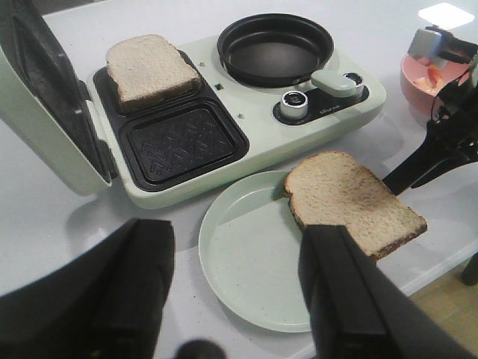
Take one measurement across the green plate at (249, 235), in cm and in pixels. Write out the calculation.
Actual size ≈ 16.1 cm
Opposite edges: (244, 178), (257, 325)
Size in pixels = √((257 − 244)² + (325 − 178)²) = 148 px
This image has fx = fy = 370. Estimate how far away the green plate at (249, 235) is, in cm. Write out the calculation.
Depth = focal length × actual size / size in pixels = 370 × 16.1 / 148 = 40.3 cm
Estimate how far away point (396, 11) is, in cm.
72.9
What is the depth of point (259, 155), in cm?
41.6
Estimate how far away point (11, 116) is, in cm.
25.6
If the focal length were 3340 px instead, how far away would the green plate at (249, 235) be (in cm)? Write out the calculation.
Depth = focal length × actual size / size in pixels = 3340 × 16.1 / 148 = 363.3 cm
